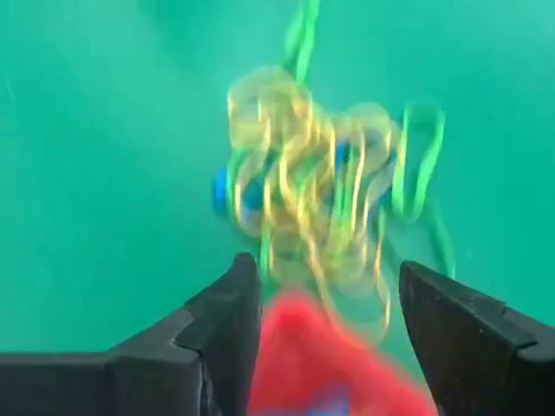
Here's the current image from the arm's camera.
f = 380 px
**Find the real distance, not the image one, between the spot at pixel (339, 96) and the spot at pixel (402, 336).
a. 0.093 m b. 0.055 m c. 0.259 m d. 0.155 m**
d

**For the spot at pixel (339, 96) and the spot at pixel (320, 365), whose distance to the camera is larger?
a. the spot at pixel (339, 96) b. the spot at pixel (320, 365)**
a

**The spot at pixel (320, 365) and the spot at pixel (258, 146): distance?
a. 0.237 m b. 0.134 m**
b

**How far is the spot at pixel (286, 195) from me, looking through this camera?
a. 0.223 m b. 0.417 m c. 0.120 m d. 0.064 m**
a

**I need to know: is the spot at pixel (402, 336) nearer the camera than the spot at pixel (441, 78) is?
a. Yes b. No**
a

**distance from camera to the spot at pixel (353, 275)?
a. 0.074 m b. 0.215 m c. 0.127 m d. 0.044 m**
b

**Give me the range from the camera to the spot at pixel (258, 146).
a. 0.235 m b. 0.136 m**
a

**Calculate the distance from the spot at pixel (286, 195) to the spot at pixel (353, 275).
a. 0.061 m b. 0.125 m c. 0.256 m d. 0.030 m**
a

